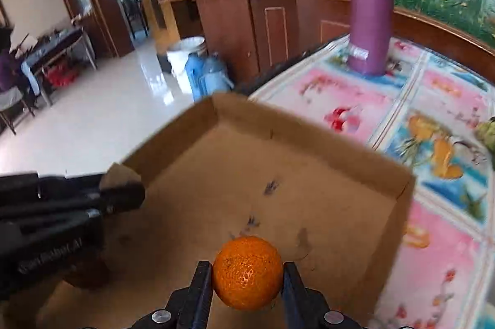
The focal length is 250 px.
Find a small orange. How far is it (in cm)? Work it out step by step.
Location: (247, 272)
Edge pixels: (247, 311), (249, 235)
Apparent span = √((249 - 247)² + (311 - 235)²) = 76 px
True span ≈ 3.6 cm
Depth = focal length · true span / apparent span = 250 · 3.6 / 76 = 11.8 cm
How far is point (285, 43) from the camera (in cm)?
119.7
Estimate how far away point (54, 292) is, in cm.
16.9
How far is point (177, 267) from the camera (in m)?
0.173
